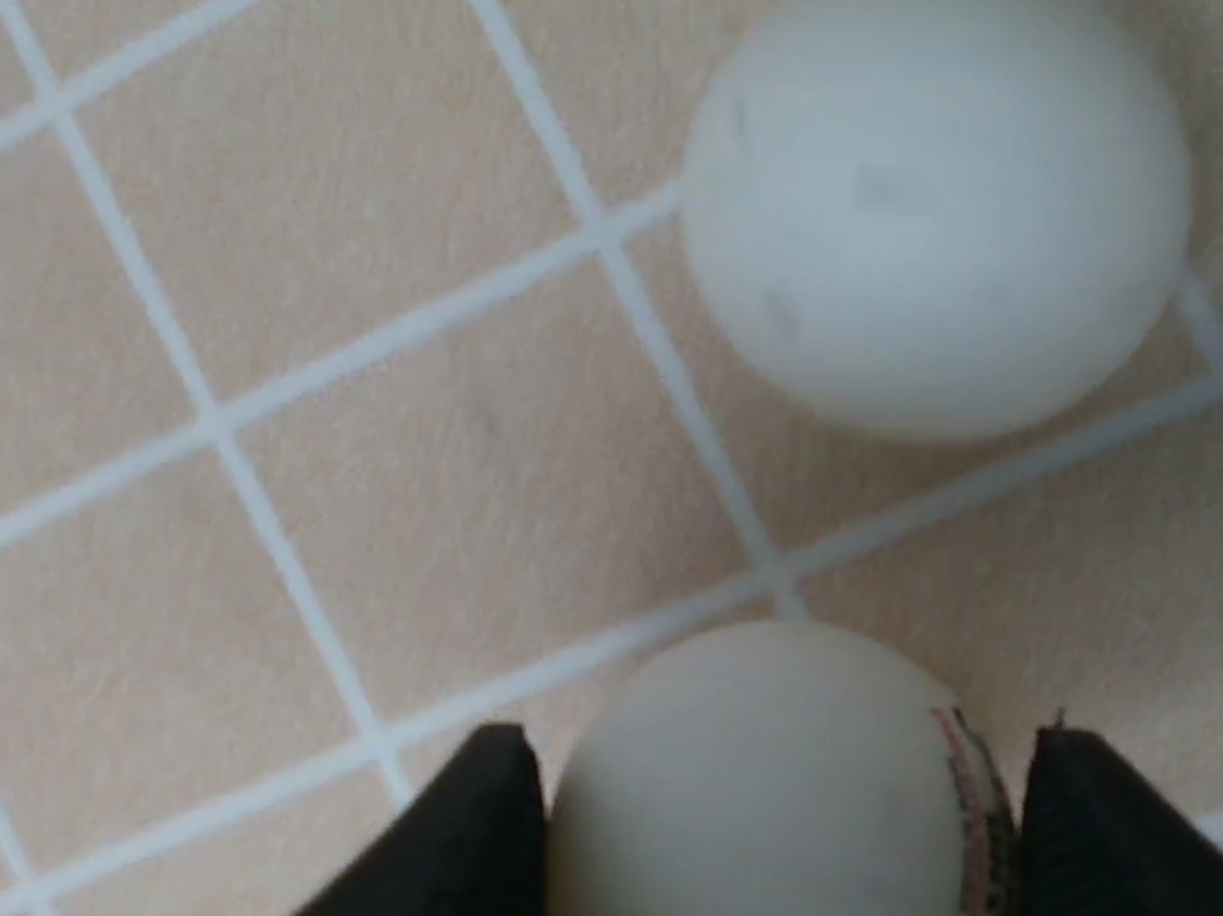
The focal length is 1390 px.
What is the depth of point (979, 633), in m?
0.134
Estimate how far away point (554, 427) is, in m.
0.140
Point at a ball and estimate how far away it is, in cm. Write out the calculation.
Location: (938, 158)
Opposite edges: (727, 336), (1147, 62)
Span in the image = √((1147 - 727)² + (336 - 62)²) = 501 px
Actual span ≈ 3.6 cm
Distance from the camera = focal length × actual span / span in the image = 1390 × 3.6 / 501 = 10.0 cm
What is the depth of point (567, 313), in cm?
13.9
